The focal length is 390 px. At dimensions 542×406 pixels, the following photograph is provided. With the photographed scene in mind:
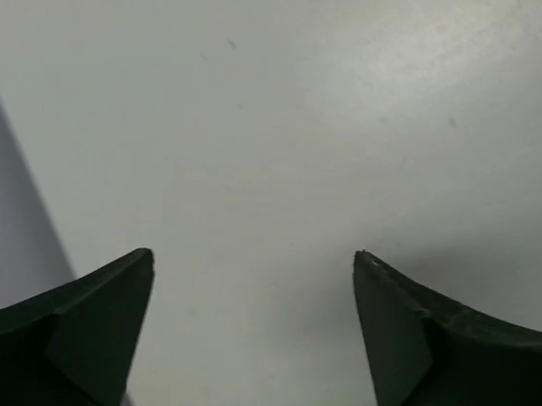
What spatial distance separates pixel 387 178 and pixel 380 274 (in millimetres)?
198

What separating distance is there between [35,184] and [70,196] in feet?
0.223

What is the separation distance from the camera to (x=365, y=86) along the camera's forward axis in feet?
0.972

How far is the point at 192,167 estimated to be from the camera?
0.375 metres

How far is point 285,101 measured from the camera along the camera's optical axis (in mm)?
325

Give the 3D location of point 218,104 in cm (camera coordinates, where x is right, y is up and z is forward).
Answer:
(-4.8, 9.0, 35.2)

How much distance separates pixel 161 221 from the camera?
402mm

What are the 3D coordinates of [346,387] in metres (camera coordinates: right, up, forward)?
(0.069, -0.168, 0.343)

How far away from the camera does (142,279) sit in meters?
0.138

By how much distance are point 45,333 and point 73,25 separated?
1.408 feet

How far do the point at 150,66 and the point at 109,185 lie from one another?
0.139 metres

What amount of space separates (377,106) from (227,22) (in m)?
0.150

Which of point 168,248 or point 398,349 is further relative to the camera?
point 168,248

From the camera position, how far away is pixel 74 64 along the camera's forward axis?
0.417 meters

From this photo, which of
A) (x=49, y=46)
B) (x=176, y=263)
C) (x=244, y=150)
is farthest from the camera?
(x=49, y=46)

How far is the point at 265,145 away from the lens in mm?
338

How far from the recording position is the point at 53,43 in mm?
425

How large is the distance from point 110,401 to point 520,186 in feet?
0.905

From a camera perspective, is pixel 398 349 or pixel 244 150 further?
pixel 244 150

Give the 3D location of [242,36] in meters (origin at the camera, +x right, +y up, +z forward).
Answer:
(-0.024, 0.142, 0.331)

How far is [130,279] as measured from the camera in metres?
0.125

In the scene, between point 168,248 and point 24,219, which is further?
point 24,219

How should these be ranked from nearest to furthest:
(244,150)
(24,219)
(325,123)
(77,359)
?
1. (77,359)
2. (325,123)
3. (244,150)
4. (24,219)
